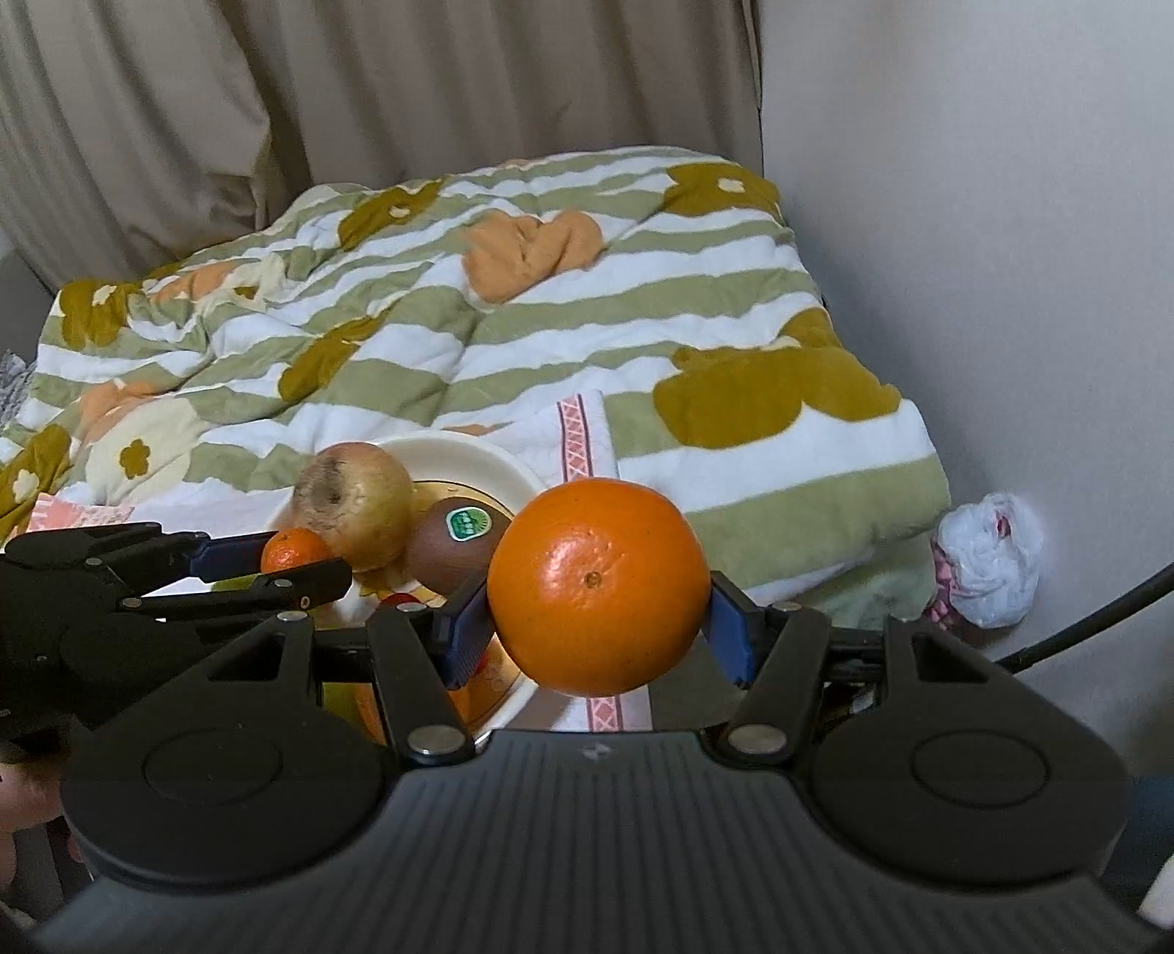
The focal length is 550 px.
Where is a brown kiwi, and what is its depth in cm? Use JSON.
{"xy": [458, 531], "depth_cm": 26.1}
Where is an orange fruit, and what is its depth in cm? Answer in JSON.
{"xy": [596, 574], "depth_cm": 11.4}
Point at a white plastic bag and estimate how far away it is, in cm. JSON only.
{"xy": [992, 541], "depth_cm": 51.6}
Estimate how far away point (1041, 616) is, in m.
0.476
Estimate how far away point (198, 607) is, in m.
0.141
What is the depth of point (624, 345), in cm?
66.7
